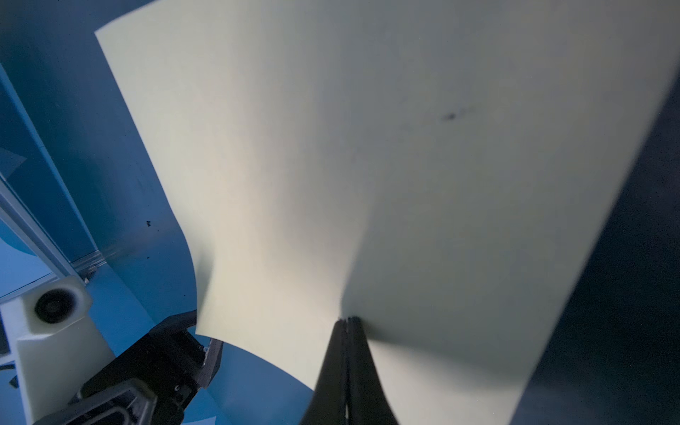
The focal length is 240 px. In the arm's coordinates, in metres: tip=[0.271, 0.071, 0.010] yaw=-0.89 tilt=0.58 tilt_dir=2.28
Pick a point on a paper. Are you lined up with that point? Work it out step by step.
Paper: pixel (393, 152)
Where the gripper would land: (346, 323)
Gap right in the image ≈ 0.012 m
Gap up in the image ≈ 0.071 m
Image right, in the arm's axes = (cos(yaw), sin(yaw)) = (cos(-0.89), sin(-0.89)) = (0.629, -0.777)
Image up, in the arm's axes = (-sin(yaw), cos(yaw)) = (0.777, 0.629)
Move = gap right × image right + gap up × image up = 0.012 × (0.629, -0.777) + 0.071 × (0.777, 0.629) = (0.063, 0.035) m
Target = tip + move = (0.271, 0.071) + (0.063, 0.035) = (0.334, 0.106) m
Distance to move = √(0.063² + 0.035²) = 0.072 m
Lined up (within 0.02 m)? 0.072 ≥ 0.02, so no
